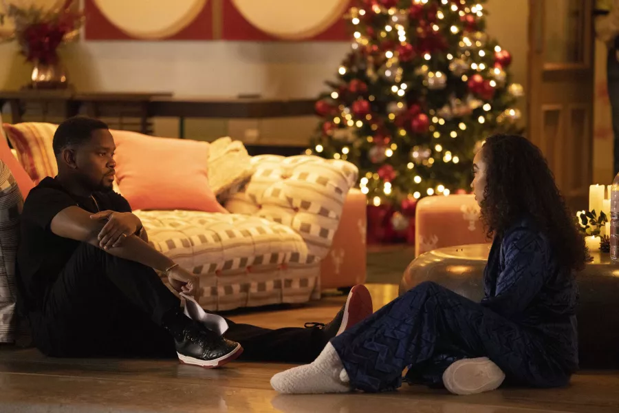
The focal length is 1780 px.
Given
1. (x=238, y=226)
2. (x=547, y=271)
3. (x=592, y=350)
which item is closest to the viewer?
(x=547, y=271)

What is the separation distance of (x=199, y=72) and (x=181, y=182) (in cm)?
646

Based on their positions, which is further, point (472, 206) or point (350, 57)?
point (350, 57)

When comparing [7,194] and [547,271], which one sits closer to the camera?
[547,271]

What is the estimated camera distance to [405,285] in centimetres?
605

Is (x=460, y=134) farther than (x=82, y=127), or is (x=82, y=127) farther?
(x=460, y=134)

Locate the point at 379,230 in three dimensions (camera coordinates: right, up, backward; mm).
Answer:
(442, -150, -11278)

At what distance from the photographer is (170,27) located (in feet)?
46.3

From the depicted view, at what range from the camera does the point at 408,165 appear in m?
11.1

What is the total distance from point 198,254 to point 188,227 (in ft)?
0.52

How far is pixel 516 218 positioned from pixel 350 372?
0.62 m

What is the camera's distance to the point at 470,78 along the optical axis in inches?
431

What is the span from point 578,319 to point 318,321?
6.16 ft

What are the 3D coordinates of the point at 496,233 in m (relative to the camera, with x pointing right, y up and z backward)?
(0.51, -0.07, -4.88)

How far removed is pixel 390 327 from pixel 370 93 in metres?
6.55

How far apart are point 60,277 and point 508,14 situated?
25.5ft

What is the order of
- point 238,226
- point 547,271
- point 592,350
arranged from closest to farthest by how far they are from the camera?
point 547,271, point 592,350, point 238,226

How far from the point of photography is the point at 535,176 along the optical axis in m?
4.83

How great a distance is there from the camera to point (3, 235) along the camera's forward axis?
19.4ft

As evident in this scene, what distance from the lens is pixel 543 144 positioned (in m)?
12.5

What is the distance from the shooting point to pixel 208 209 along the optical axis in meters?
7.81

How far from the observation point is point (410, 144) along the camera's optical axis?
36.5ft

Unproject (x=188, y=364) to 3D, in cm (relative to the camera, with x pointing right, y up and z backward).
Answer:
(-37, -48, -545)
